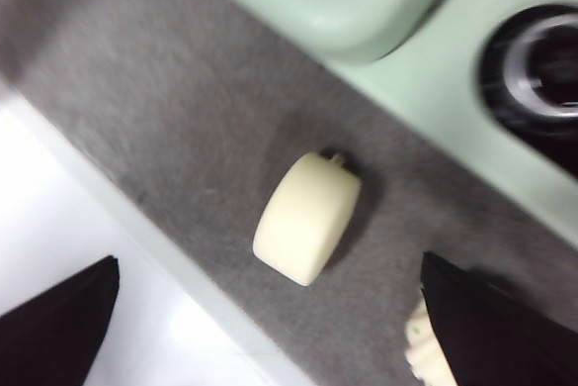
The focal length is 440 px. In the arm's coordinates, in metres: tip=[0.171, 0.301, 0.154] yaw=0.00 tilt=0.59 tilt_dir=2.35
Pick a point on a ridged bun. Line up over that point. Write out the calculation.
Ridged bun: pixel (430, 354)
Where the gripper would land: (371, 227)
Error right in the picture ≈ 0.030 m
Error up in the picture ≈ -0.057 m
Picture right, in the arm's axes = (cos(yaw), sin(yaw)) = (cos(0.00), sin(0.00)) = (1.000, 0.000)
Picture up, in the arm's axes = (-sin(yaw), cos(yaw)) = (0.000, 1.000)
Move = error right × picture right + error up × picture up = 0.030 × (1.000, 0.000) + (-0.057) × (0.000, 1.000) = (0.030, -0.057) m
Goal = tip + move = (0.171, 0.301) + (0.030, -0.057) = (0.201, 0.244) m
Distance to move = √(0.030² + (-0.057)²) = 0.064 m
Already lined up (within 0.02 m)? 0.064 ≥ 0.02, so no
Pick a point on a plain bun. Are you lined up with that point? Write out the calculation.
Plain bun: pixel (306, 218)
Where the gripper would land: (371, 227)
Error right in the picture ≈ -0.023 m
Error up in the picture ≈ 0.007 m
Picture right, in the arm's axes = (cos(yaw), sin(yaw)) = (cos(0.00), sin(0.00)) = (1.000, 0.000)
Picture up, in the arm's axes = (-sin(yaw), cos(yaw)) = (0.000, 1.000)
Move = error right × picture right + error up × picture up = -0.023 × (1.000, 0.000) + 0.007 × (0.000, 1.000) = (-0.023, 0.007) m
Goal = tip + move = (0.171, 0.301) + (-0.023, 0.007) = (0.148, 0.308) m
Distance to move = √((-0.023)² + 0.007²) = 0.024 m
Lined up (within 0.02 m)? 0.024 ≥ 0.02, so no
